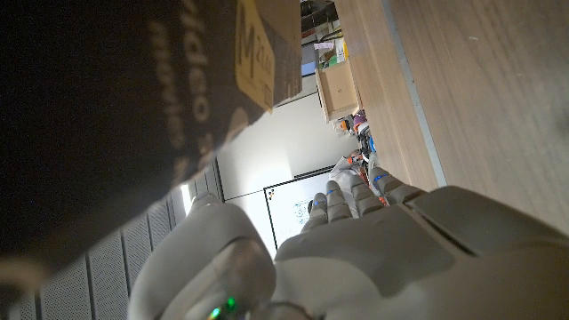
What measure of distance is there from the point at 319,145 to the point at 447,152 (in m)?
2.035

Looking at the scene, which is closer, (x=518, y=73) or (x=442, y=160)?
(x=518, y=73)

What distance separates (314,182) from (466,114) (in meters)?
1.866

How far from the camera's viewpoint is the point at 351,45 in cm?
47.2

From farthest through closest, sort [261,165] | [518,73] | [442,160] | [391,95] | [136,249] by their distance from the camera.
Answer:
[261,165] → [136,249] → [391,95] → [442,160] → [518,73]

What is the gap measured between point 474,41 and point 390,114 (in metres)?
0.199

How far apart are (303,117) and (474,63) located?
87.04 inches

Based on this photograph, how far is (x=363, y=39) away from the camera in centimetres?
38.3

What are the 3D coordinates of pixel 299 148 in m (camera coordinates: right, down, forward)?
(0.159, -0.223, 2.281)

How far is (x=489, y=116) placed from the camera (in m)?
0.143

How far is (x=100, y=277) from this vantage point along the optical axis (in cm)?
117.7

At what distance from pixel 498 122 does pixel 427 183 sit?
0.466ft

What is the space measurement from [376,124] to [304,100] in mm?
1995

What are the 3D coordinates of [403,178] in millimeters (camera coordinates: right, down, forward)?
(210, 14, 351)

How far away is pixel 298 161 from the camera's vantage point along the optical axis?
2.273 m

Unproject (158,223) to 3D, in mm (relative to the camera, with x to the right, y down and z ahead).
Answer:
(-1052, 410, 1634)

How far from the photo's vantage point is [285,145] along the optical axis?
233.5cm

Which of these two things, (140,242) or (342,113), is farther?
(140,242)

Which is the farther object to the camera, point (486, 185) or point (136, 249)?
point (136, 249)

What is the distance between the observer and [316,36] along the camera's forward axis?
0.751 metres

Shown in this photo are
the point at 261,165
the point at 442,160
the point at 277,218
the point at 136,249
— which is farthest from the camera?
the point at 261,165

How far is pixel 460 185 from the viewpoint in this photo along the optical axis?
19.5 cm

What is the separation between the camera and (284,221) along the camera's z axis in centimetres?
209.0
